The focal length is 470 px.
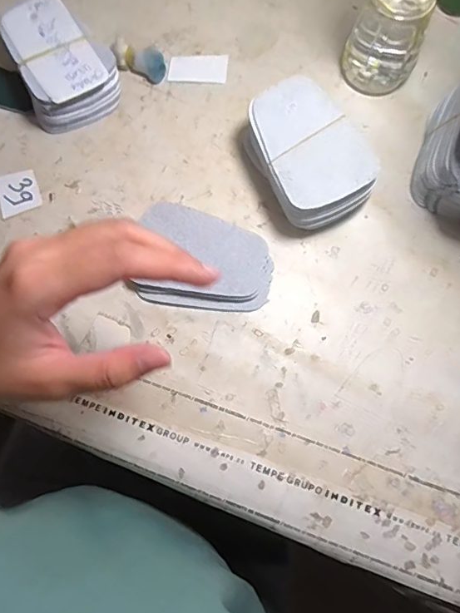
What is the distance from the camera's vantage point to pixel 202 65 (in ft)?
1.402

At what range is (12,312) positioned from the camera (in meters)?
0.193

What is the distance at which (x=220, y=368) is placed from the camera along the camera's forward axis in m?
0.353

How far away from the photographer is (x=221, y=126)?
41.2cm

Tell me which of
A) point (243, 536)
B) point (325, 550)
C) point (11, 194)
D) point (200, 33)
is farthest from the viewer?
point (243, 536)

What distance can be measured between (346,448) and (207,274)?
0.199 metres

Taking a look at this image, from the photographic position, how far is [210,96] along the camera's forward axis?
421mm

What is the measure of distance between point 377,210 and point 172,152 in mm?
175

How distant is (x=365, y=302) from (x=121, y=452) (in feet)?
0.715

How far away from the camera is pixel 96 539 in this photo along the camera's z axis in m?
0.276

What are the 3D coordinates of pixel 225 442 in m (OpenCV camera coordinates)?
(-0.003, 0.099, 0.339)

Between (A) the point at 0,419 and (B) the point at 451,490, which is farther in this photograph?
(A) the point at 0,419

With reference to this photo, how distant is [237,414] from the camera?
0.346m

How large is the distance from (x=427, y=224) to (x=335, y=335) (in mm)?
122

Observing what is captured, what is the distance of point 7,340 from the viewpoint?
19.8cm

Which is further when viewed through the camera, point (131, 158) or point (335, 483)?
point (131, 158)

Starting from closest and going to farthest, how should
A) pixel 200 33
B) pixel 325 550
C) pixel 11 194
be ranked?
pixel 325 550, pixel 11 194, pixel 200 33

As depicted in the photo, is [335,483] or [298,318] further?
[298,318]

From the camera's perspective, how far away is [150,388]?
0.348 meters

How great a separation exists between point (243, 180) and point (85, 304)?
0.538ft

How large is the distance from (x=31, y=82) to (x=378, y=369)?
1.145ft

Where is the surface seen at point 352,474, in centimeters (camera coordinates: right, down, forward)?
(8.6, 11.9, 33.5)

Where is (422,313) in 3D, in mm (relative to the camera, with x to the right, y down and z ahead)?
(148, 6, 373)
